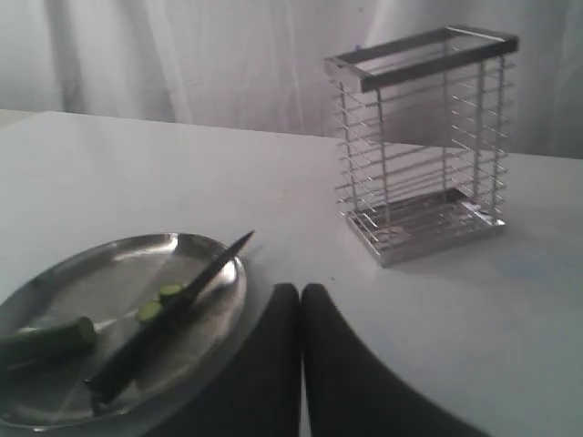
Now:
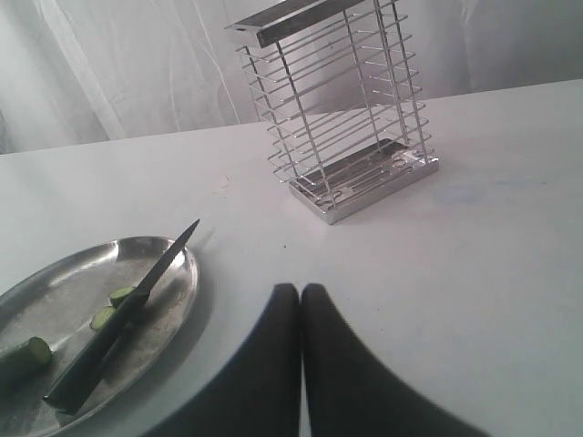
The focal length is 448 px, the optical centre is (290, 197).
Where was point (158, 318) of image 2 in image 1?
[199, 322]
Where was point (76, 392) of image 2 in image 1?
[115, 384]
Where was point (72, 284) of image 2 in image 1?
[123, 267]
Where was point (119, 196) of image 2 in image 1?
[178, 184]
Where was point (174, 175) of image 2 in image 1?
[233, 174]
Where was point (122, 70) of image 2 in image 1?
[202, 58]
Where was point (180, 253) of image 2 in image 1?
[230, 262]
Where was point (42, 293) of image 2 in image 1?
[94, 270]
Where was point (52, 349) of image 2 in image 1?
[96, 330]
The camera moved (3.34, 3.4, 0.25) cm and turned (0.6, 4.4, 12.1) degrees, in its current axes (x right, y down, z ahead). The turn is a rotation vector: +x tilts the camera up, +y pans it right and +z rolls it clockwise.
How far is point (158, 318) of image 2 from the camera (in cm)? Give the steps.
Match in image 1: (199, 322)
Lens distortion: small
With the camera's turn undone = (199, 322) rotated by (-0.6, -4.4, -12.1) degrees = (192, 349)
Shift in x = 192 - 158 = 34 px
Pixels from centre = 192 - 290 = -98 px
Depth = (focal length * move right - pixels from centre * move ahead) / shift = (448 * 3.34 - (-98) * 0.25) / 34 = (1496.32 - (-24.5)) / 34 = 1520.82 / 34 = 44.7 cm
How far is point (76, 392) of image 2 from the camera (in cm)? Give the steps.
Match in image 1: (115, 384)
Lens distortion: small
With the camera's turn undone = (115, 384) rotated by (-0.6, -4.4, -12.1) degrees = (119, 433)
Shift in x = 119 - 76 = 43 px
Pixels from centre = 119 - 290 = -171 px
Depth = (focal length * move right - pixels from centre * move ahead) / shift = (448 * 3.34 - (-171) * 0.25) / 43 = (1496.32 - (-42.75)) / 43 = 1539.07 / 43 = 35.8 cm
